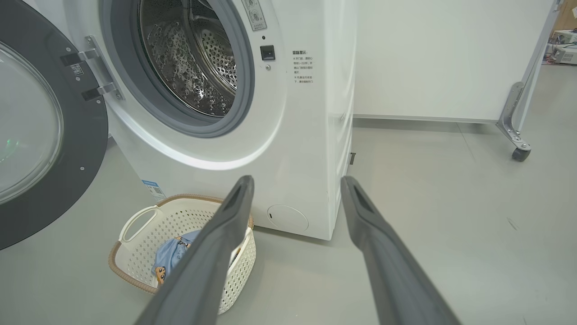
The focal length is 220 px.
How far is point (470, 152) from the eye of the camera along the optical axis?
2.759 ft

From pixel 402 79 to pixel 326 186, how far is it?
0.70 m

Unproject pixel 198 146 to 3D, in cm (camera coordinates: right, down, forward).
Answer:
(-21.3, -7.2, 53.3)

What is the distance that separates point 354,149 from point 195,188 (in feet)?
2.16

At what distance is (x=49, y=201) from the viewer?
0.43 metres

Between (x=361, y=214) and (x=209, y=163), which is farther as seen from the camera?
(x=209, y=163)

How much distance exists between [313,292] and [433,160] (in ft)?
2.22

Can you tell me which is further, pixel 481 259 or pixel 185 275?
pixel 481 259

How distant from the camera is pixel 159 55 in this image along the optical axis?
0.56 metres

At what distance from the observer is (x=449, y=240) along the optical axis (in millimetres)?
567

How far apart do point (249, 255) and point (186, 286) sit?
18.38 inches

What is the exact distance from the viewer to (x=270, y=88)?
0.38 metres

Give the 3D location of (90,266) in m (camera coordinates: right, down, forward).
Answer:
(-0.576, 0.262, 0.630)

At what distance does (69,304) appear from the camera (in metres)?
0.54

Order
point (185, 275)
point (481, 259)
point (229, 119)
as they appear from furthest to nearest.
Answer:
1. point (481, 259)
2. point (229, 119)
3. point (185, 275)

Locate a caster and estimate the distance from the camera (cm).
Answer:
(520, 153), 75.2 cm

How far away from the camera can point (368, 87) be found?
942 mm

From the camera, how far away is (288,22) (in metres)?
0.30
